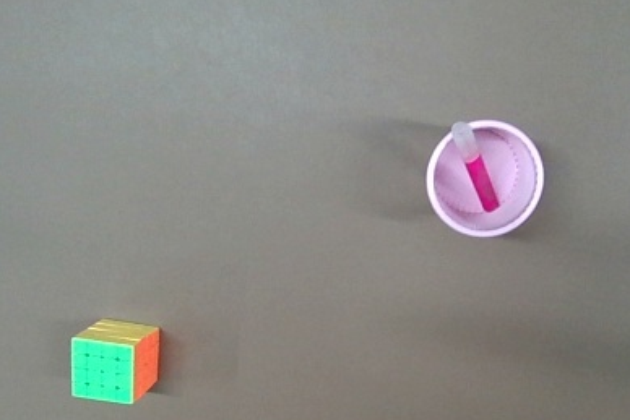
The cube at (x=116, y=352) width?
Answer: That'd be about 7.8 cm.
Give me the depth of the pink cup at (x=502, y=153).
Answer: Looks like 56.6 cm.
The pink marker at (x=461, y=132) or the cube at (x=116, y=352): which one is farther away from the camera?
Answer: the cube
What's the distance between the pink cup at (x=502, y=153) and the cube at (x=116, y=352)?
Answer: They're about 39.7 cm apart.
